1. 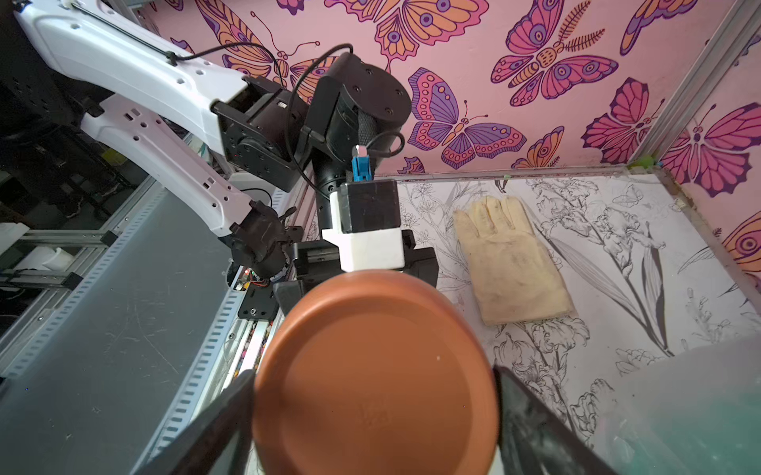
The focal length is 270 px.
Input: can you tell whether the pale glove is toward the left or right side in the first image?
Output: Right.
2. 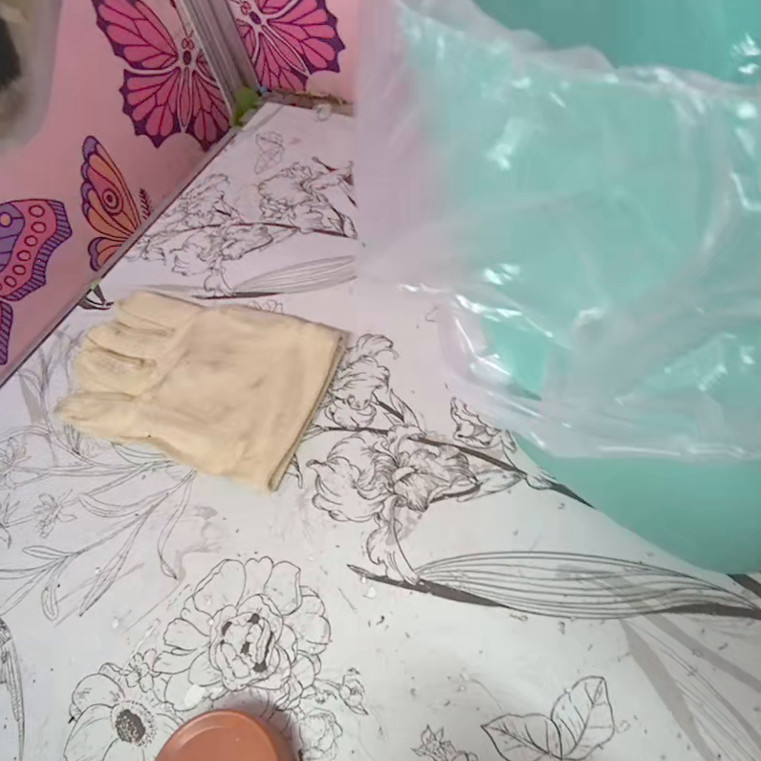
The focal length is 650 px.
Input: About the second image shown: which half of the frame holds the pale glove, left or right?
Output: Left.
